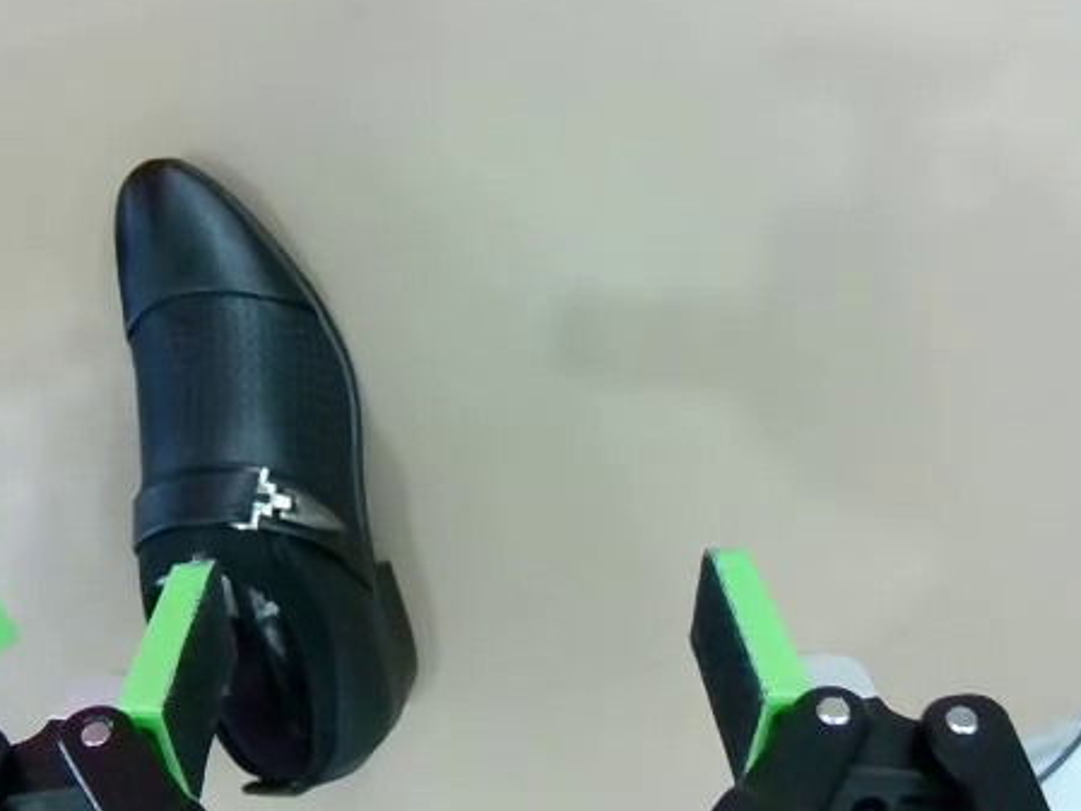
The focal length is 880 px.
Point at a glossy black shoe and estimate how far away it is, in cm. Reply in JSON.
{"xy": [244, 376], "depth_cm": 34.0}
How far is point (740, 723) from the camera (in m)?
0.103
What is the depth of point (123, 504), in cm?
43.0
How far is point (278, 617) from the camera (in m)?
0.315
